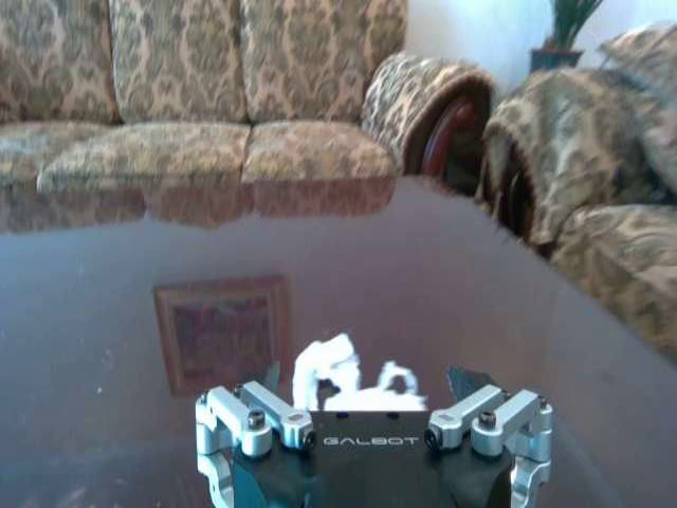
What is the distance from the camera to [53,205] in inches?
24.42

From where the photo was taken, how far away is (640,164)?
0.887 metres

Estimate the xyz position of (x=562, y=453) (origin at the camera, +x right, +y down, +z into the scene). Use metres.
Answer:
(0.170, 0.112, 0.262)

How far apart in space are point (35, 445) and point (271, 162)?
35.01 inches

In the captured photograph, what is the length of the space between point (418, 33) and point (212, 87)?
113.2cm

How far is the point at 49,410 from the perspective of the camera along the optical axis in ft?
0.925

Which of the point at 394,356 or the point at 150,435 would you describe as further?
the point at 394,356

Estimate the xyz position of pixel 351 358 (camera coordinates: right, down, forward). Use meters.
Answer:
(0.011, 0.073, 0.337)

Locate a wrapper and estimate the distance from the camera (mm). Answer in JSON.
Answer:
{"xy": [336, 372], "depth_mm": 319}

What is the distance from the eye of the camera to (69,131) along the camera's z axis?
1283 mm

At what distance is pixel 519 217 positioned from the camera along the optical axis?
1.104m

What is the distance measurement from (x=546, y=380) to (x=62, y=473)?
1.308 feet

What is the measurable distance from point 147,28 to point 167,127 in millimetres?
374

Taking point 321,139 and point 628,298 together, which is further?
point 321,139

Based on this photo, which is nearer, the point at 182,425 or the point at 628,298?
the point at 182,425

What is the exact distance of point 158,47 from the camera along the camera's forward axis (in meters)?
1.443

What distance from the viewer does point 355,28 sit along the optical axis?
154.3cm

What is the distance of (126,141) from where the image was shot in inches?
43.84
